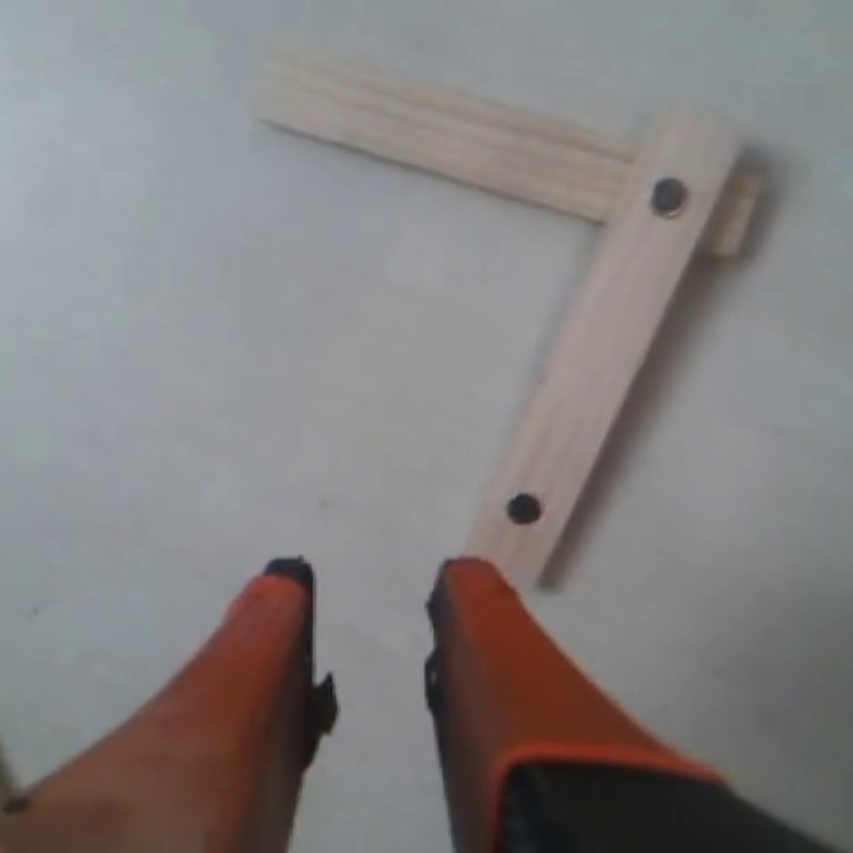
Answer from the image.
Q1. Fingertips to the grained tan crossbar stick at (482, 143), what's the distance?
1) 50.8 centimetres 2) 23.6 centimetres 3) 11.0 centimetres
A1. 3) 11.0 centimetres

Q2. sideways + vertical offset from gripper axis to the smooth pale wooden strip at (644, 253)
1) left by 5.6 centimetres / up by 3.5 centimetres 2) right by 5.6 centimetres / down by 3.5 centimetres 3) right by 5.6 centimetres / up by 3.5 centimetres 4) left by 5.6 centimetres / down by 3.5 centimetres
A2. 3) right by 5.6 centimetres / up by 3.5 centimetres

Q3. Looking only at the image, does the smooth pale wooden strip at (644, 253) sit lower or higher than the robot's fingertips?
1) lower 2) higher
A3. 2) higher

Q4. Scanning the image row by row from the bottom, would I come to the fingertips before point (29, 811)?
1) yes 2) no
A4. 2) no

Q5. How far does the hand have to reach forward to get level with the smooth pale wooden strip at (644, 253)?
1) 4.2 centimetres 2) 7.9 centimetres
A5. 2) 7.9 centimetres

